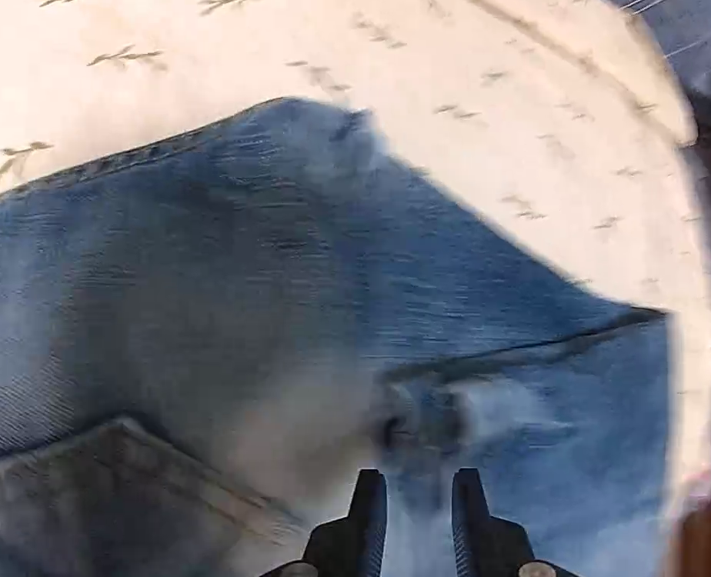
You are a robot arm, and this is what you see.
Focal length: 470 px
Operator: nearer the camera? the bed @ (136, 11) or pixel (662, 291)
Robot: The bed @ (136, 11)
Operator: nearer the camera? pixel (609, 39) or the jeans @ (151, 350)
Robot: The jeans @ (151, 350)
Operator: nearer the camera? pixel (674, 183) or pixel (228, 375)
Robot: Pixel (228, 375)
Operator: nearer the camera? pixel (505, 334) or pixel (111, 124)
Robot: Pixel (111, 124)
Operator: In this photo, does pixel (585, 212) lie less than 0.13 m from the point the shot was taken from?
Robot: No
